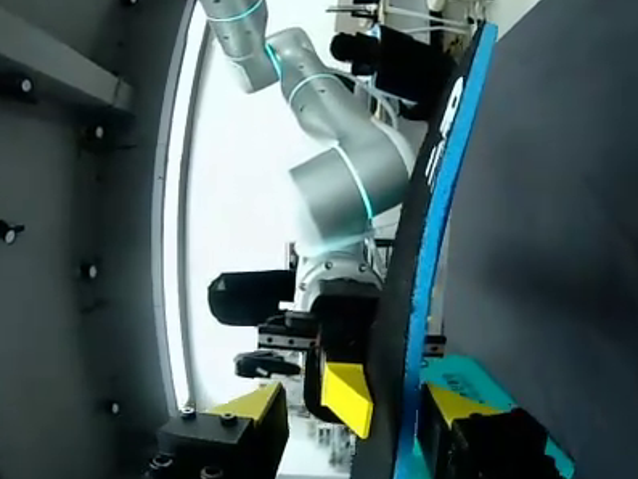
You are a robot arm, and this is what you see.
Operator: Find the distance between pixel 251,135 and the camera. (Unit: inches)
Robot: 124.0 inches
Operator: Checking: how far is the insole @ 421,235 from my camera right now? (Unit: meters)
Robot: 0.093 meters
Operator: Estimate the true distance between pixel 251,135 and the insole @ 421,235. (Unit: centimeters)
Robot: 328.9 centimeters
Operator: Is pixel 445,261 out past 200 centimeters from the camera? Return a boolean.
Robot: false
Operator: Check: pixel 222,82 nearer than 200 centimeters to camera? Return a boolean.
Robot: false
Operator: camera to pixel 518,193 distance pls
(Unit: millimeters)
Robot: 503 millimeters
